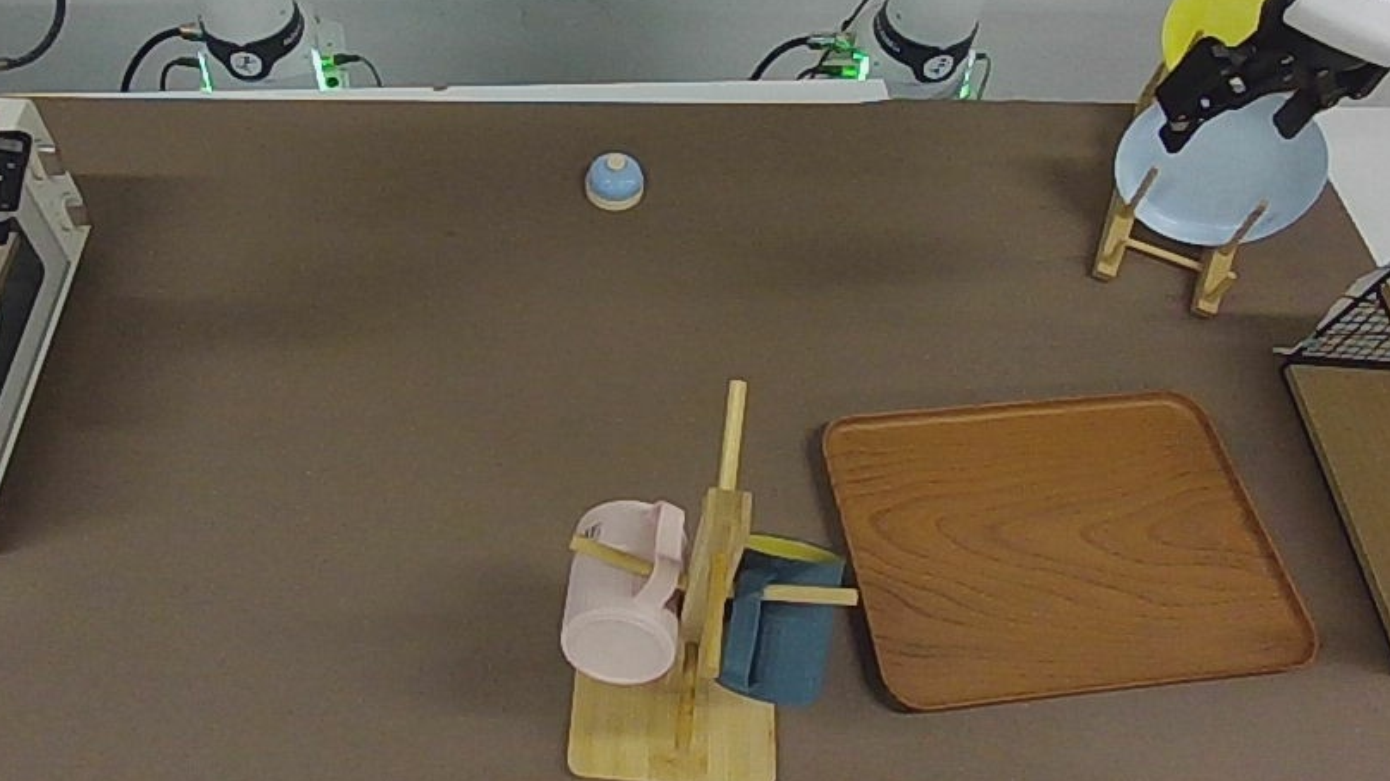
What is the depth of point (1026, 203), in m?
1.160
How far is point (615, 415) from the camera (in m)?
1.001
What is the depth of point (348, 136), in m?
1.208
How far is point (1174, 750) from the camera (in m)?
0.830
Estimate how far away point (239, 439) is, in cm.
97.8
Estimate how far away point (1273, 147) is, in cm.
102.9
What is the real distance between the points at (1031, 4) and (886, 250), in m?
1.076
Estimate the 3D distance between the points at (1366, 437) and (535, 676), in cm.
79.7
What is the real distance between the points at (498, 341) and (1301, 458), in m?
0.764
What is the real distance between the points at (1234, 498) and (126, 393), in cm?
102.9
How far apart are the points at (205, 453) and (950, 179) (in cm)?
82.8
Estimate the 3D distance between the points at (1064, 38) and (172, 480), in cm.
179.1
